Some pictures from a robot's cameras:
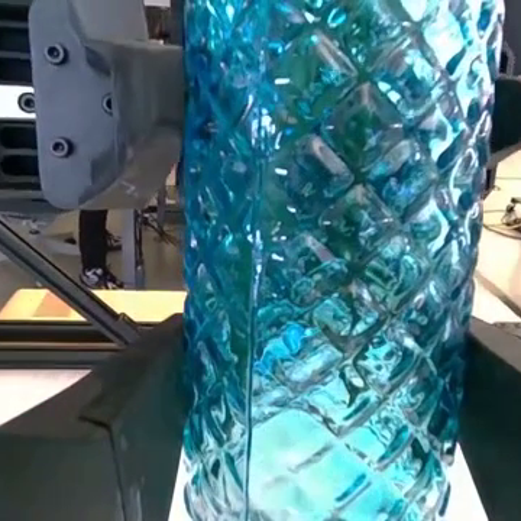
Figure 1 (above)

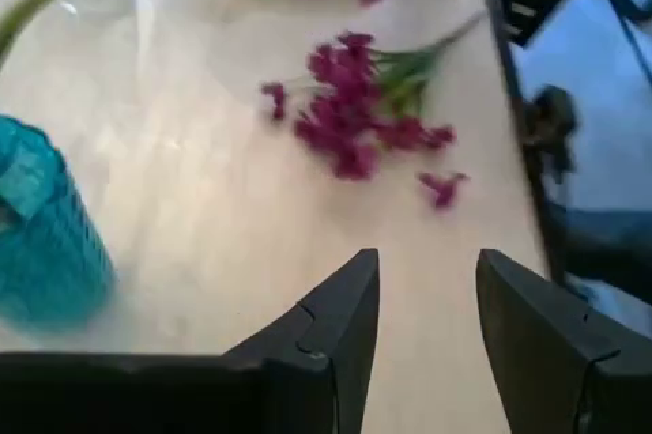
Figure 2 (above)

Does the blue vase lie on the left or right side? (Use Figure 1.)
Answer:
Right.
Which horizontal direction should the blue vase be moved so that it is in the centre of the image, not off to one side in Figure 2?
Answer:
Right.
